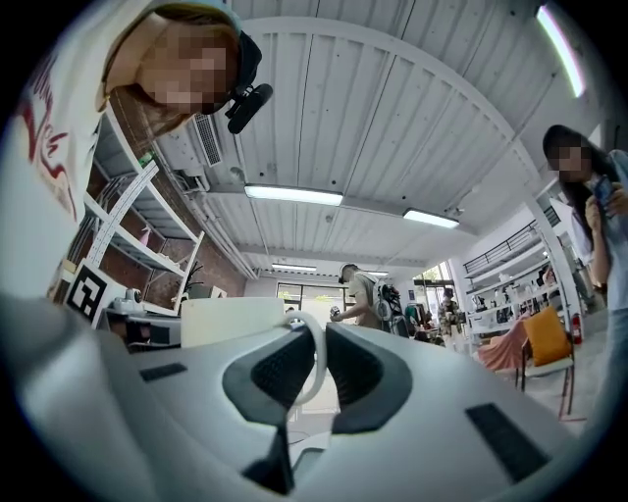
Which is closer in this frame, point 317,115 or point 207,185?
point 317,115

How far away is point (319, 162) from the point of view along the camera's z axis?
1728 millimetres

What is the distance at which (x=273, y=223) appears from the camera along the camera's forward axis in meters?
2.866

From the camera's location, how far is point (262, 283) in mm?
5081

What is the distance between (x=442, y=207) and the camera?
2194mm

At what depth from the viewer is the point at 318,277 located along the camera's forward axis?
5504 millimetres

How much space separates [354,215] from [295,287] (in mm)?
3625

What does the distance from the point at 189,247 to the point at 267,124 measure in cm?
230.7

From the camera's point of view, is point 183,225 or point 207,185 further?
point 207,185

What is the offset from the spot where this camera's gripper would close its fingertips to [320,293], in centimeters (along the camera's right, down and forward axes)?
(8.2, 152.1, 518.7)

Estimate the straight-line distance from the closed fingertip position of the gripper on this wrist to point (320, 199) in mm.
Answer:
1825

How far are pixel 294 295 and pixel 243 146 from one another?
4.651 metres

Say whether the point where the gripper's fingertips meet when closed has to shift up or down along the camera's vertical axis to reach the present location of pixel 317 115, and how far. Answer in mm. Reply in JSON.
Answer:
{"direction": "up", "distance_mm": 1459}

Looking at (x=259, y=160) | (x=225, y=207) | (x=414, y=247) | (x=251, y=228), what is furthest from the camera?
(x=414, y=247)

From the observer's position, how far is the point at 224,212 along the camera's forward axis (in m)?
2.579

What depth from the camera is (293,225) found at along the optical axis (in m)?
2.946

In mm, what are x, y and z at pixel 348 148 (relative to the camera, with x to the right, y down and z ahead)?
(363, -1218, 1549)

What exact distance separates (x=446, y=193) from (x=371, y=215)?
137.4 centimetres

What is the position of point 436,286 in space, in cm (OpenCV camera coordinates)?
(502.4, 154.7, 528.1)

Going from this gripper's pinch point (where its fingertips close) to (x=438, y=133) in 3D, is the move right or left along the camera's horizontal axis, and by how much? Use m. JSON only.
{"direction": "right", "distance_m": 1.412}

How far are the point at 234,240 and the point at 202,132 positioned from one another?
2800mm

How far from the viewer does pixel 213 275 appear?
295.3 centimetres

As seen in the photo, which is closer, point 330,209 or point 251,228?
point 330,209

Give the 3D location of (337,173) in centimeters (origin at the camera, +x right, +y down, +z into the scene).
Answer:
(25.2, -104.6, 186.0)

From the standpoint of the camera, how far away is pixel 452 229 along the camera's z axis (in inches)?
105.59

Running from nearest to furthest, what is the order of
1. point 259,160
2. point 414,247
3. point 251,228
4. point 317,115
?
point 317,115
point 259,160
point 251,228
point 414,247

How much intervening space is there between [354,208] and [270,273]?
4178 mm
